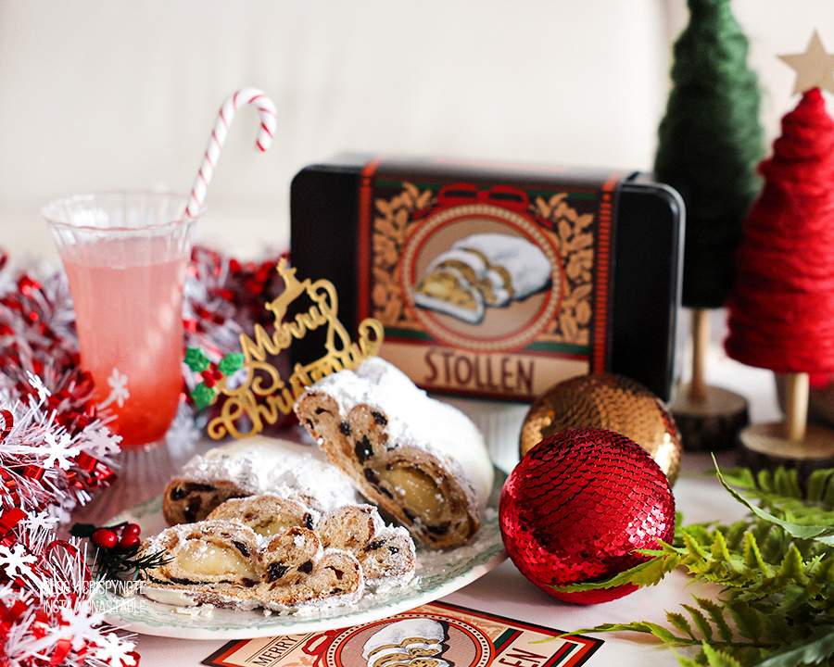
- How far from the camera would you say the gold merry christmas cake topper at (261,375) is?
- Estimated at 85.0 centimetres.
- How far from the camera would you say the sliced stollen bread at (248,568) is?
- Estimated at 63.9 centimetres.
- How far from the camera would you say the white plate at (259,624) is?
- Estimated at 60.8 centimetres.
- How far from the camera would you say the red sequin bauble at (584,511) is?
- Estimated at 62.9 centimetres.
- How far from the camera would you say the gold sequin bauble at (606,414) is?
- Estimated at 71.9 centimetres.
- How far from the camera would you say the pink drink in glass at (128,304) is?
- Estimated at 75.5 centimetres.
